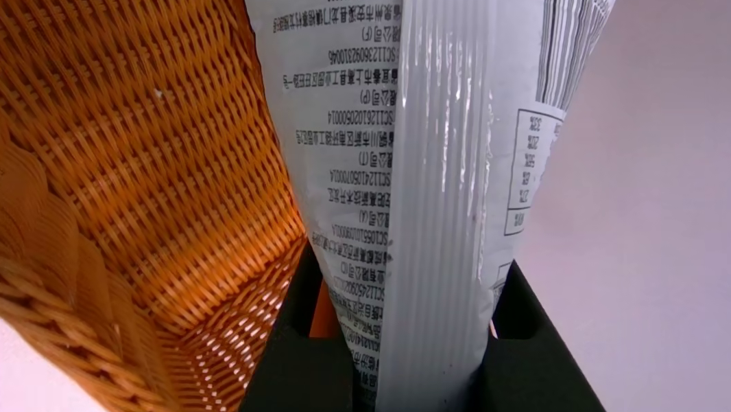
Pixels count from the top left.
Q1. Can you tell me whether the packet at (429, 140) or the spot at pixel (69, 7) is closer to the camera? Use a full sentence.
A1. Depth-wise, of the packet at (429, 140) and the spot at pixel (69, 7), the nearer is the packet at (429, 140).

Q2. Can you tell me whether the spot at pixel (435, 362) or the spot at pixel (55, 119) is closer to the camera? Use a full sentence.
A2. Depth-wise, of the spot at pixel (435, 362) and the spot at pixel (55, 119), the nearer is the spot at pixel (435, 362).

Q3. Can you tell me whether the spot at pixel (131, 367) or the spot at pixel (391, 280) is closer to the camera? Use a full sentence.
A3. Depth-wise, of the spot at pixel (131, 367) and the spot at pixel (391, 280), the nearer is the spot at pixel (391, 280).

